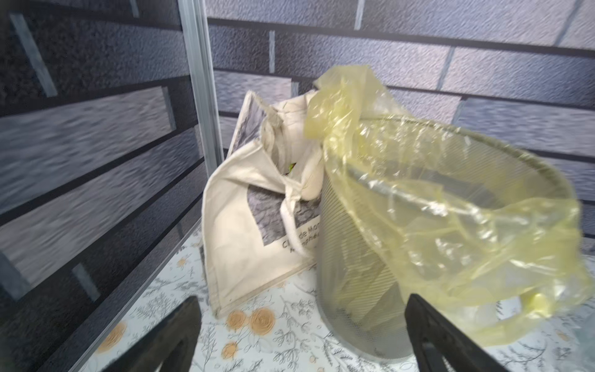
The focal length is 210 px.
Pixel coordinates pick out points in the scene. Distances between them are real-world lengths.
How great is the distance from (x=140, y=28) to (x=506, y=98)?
67.3 centimetres

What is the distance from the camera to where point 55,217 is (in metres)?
0.248

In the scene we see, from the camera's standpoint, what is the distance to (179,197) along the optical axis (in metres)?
0.476

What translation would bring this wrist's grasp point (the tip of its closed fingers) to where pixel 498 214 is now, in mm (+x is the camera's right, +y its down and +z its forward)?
(122, -33, 33)

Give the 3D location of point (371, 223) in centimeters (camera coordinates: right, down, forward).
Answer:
(5.7, 2.9, 16.9)

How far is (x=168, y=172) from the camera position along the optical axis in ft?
1.410

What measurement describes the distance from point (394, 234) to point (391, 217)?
0.013 m

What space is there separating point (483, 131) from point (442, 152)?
25.3cm

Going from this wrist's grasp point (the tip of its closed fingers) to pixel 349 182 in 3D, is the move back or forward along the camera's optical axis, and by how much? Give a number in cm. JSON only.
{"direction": "forward", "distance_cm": 7.6}

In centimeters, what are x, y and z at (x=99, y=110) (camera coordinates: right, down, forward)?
(-26.7, -9.2, 27.6)

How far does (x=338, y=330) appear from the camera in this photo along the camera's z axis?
30.9cm

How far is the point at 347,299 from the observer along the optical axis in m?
0.283

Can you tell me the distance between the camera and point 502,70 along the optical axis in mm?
403

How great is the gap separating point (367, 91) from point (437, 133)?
11.7 centimetres

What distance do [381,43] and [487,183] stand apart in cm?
30.5

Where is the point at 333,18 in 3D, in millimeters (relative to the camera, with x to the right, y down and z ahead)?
(63, -298, 399)

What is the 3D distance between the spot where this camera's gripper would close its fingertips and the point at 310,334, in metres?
0.275

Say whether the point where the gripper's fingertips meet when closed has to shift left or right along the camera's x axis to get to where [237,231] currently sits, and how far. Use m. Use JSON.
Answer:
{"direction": "left", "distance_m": 0.096}

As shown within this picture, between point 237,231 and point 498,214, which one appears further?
point 237,231

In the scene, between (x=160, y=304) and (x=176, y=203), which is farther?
(x=176, y=203)

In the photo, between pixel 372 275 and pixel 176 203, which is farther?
pixel 176 203

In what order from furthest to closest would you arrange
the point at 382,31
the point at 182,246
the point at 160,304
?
the point at 182,246, the point at 382,31, the point at 160,304

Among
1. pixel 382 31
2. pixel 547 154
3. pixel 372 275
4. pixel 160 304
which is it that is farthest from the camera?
pixel 547 154

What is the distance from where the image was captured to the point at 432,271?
15.3 cm

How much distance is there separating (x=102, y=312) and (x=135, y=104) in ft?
1.002

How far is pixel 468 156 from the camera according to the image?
0.284 metres

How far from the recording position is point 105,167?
0.297 m
